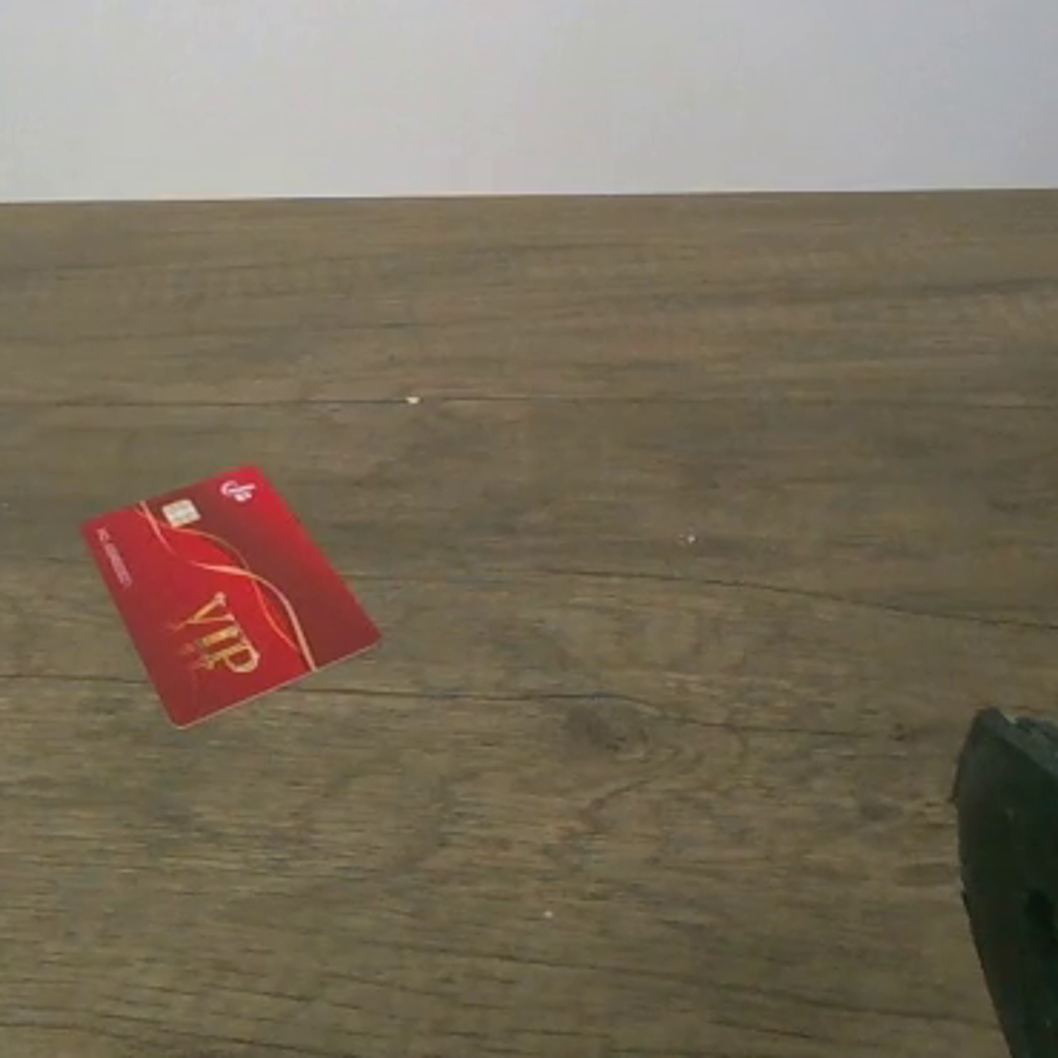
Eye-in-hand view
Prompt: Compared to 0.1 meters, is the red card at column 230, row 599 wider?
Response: no

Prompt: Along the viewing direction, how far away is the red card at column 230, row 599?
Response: 289 millimeters

